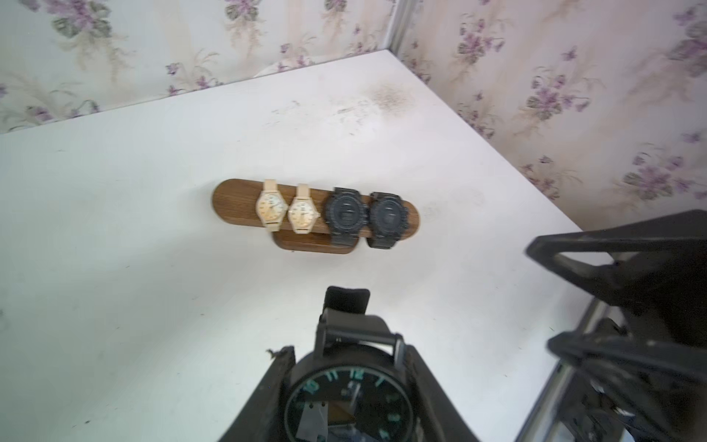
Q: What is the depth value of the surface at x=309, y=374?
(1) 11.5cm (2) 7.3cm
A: (2) 7.3cm
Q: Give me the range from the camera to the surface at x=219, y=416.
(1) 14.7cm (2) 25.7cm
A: (2) 25.7cm
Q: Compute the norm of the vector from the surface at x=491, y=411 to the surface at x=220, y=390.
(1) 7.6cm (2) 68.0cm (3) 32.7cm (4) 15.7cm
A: (3) 32.7cm
